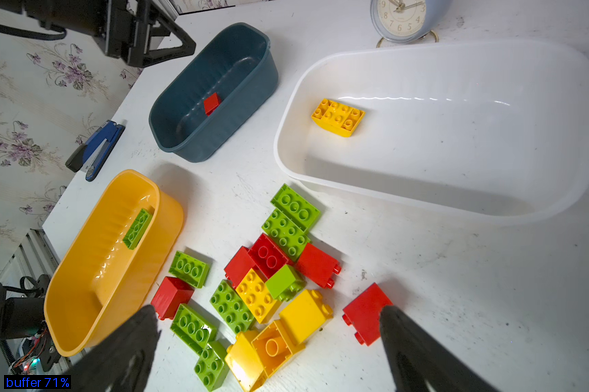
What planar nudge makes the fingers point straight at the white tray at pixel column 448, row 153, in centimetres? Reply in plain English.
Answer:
The move is 19.8 centimeters right and 0.6 centimeters up.
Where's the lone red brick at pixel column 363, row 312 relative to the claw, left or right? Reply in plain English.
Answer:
Easy: right.
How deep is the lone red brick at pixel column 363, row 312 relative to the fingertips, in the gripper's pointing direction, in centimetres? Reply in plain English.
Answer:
It's 7.1 centimeters.
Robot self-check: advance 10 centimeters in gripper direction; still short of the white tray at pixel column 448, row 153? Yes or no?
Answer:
Yes
